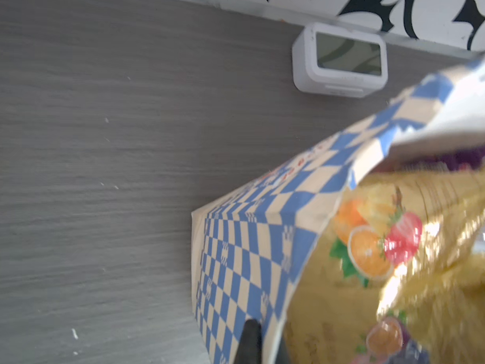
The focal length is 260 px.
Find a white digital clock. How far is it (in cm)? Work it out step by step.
Position in the image: (337, 57)
Edge pixels: (292, 55), (386, 65)
Span in pixels = sqrt((386 - 292)^2 + (65 - 55)^2) = 95 px
True span: about 14.3 cm
Depth = focal length * true span / span in pixels = 260 * 14.3 / 95 = 39.1 cm
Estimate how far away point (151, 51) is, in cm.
33.3
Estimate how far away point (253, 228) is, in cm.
10.1
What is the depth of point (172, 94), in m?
0.335
